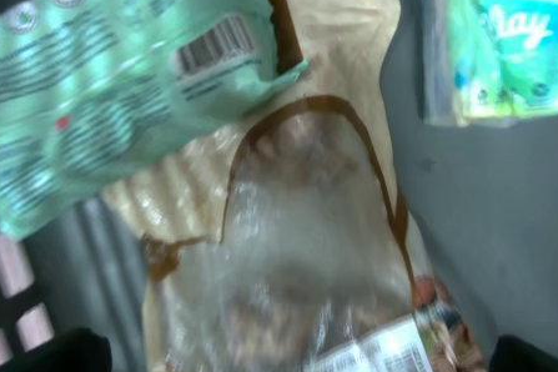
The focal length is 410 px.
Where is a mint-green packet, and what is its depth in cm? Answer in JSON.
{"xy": [498, 56], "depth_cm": 14.5}
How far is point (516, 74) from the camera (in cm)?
14.7
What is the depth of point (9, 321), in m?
0.160
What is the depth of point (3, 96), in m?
0.137
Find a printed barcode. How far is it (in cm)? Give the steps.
Location: (226, 44)
Edges: (176, 57), (249, 31)
Size in pixels = √((249 − 176)² + (57 − 31)²) = 77 px
Real size ≈ 2.4 cm
Depth = focal length × real size ÷ size in pixels = 410 × 2.4 ÷ 77 = 12.8 cm
